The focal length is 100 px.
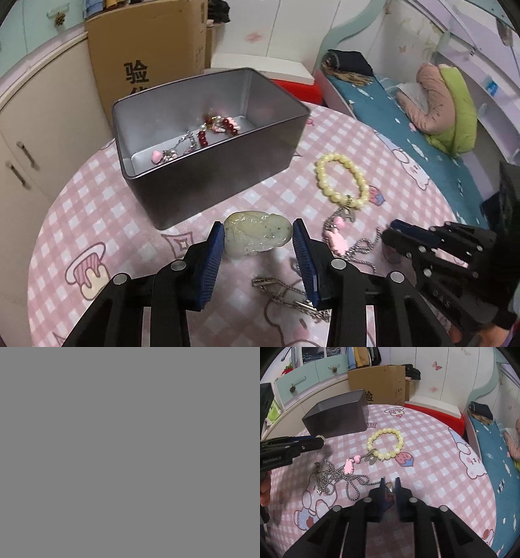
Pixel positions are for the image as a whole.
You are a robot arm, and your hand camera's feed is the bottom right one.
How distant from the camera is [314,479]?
132mm

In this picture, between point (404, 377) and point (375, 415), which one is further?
point (404, 377)

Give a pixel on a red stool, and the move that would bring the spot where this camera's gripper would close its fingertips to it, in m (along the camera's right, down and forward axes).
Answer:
(438, 415), offset (0.534, -0.487, 0.825)

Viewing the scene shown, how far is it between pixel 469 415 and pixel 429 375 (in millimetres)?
700

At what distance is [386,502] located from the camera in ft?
0.373

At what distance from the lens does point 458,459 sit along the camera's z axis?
147mm

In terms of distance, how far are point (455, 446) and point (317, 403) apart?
0.352m

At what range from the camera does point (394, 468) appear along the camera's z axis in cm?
14.3

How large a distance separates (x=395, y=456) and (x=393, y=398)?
2.384 ft

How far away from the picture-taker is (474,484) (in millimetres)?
114

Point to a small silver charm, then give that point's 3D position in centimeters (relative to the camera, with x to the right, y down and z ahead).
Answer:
[390, 489], at (0.0, 4.3, 12.4)

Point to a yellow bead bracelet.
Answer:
(385, 431)

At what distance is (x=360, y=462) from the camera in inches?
5.96

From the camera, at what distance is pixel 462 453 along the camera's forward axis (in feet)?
0.505

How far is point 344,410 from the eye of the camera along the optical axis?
0.154 meters

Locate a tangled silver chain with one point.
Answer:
(351, 477)

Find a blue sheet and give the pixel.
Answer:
(495, 452)

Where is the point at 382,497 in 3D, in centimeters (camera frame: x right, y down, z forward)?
(-0.7, 3.8, 8.6)

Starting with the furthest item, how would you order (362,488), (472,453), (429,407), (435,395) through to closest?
(435,395) → (429,407) → (472,453) → (362,488)

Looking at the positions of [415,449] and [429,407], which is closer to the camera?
[415,449]

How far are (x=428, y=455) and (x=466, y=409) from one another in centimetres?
136.3

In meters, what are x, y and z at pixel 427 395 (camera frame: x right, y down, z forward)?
(0.502, -0.835, 1.132)
